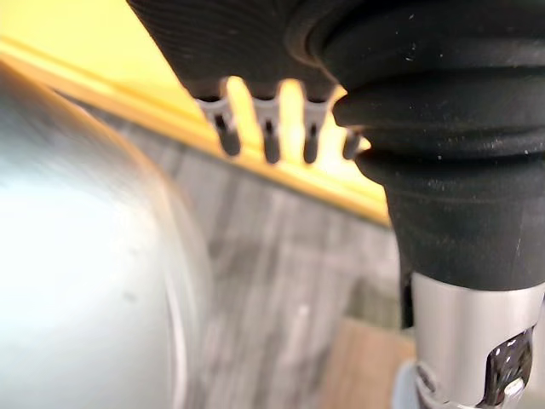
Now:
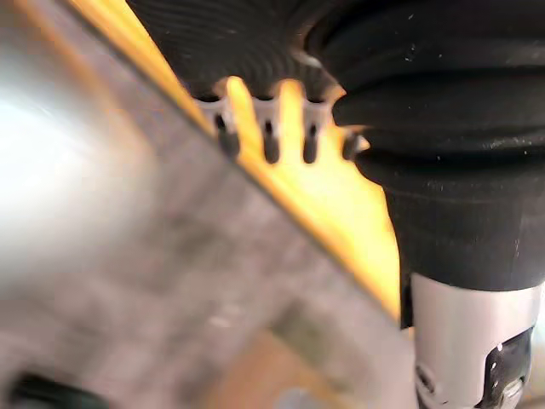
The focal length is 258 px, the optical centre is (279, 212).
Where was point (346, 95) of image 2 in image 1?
on the gripper
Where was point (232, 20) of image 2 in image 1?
on the gripper
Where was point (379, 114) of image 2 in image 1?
on the gripper
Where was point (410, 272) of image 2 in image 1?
on the gripper
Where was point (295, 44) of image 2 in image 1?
on the gripper
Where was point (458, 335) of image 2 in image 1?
on the gripper
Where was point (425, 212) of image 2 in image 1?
on the gripper
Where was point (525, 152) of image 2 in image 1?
on the gripper
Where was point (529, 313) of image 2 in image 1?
on the gripper
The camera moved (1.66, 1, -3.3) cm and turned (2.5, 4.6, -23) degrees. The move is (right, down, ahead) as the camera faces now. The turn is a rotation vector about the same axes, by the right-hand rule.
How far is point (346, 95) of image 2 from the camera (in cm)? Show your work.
In image 1: it moves with the camera, so can't triangulate
Estimated depth: about 7.0 cm
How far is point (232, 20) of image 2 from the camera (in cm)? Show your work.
In image 1: it moves with the camera, so can't triangulate
Estimated depth: about 6.7 cm
